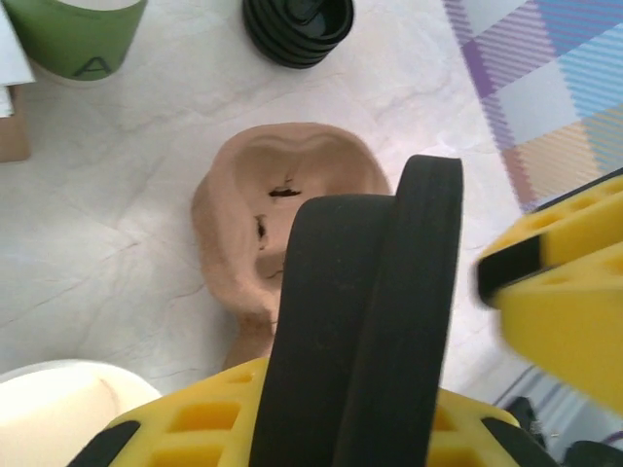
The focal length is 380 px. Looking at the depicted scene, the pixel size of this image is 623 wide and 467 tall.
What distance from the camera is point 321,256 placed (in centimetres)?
6.6

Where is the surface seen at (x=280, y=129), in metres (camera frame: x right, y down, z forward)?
(-0.014, -0.060, 0.217)

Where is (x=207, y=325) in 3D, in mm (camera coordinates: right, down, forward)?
(-71, 65, 274)

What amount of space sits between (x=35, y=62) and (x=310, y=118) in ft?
0.698

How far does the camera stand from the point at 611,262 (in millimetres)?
82

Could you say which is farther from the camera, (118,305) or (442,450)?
(118,305)

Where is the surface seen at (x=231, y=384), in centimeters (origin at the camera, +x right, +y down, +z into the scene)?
(-1.5, 3.0, 7.5)

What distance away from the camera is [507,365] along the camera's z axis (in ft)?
1.446

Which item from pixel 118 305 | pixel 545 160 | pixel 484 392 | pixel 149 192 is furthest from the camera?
pixel 545 160

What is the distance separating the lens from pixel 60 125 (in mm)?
250

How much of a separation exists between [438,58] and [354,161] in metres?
0.342

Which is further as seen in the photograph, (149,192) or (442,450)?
(149,192)

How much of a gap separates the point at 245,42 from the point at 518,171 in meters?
0.456

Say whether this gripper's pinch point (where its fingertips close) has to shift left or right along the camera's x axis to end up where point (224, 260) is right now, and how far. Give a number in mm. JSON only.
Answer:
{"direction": "left", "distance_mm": 43}

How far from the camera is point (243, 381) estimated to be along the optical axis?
0.077m

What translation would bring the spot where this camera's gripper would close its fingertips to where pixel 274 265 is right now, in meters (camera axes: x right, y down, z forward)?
(-0.020, -0.016, 0.148)

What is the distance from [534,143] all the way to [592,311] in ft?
1.874

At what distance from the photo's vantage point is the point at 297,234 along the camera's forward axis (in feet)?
0.227

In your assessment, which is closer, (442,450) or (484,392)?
(442,450)

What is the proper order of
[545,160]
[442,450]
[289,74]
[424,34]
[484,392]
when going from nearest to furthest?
[442,450] < [289,74] < [484,392] < [424,34] < [545,160]

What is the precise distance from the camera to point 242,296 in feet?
0.658

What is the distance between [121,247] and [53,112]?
0.326ft

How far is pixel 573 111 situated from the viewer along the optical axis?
0.504m

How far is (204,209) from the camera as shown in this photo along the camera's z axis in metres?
0.212

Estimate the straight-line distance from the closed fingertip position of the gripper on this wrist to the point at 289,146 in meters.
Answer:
0.153

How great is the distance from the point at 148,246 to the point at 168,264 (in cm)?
1.8

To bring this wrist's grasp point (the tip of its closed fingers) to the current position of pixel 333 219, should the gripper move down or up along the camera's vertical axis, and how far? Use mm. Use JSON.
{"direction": "up", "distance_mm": 38}
